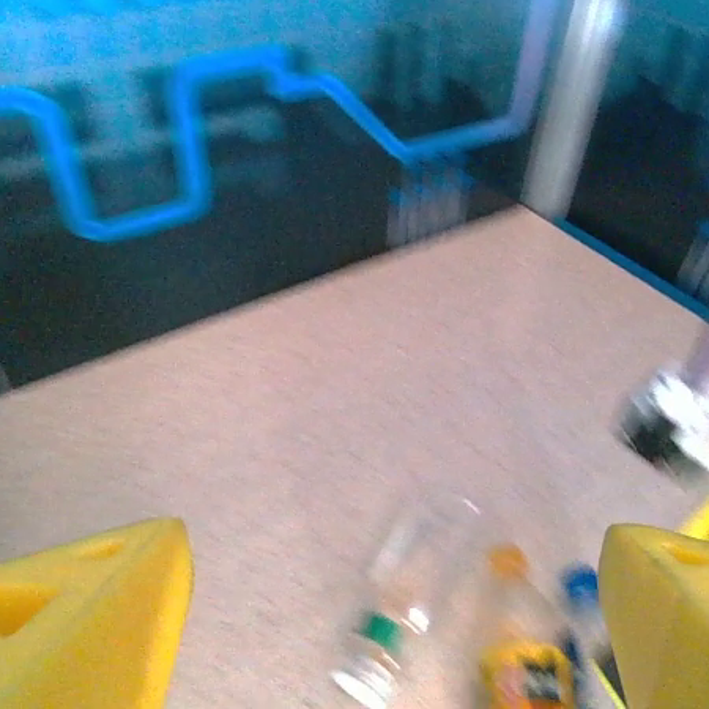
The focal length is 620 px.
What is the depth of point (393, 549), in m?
0.523
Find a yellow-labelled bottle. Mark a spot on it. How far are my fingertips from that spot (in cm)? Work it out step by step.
Where the fingertips would meet: at (392, 555), depth ~ 9.3 cm
Yellow-labelled bottle: at (527, 670), depth ~ 39.8 cm
Ahead = object depth - fingertip depth = 39.8 - 9.3 = 30.5 cm
Right of the fingertips ~ 9.2 cm
Down from the fingertips ~ 18.8 cm
Straight-line distance = sqrt(ahead**2 + right**2 + down**2) = sqrt(30.5**2 + 9.2**2 + 18.8**2) = 37.0 cm
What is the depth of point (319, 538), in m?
0.526
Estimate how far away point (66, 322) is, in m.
0.624
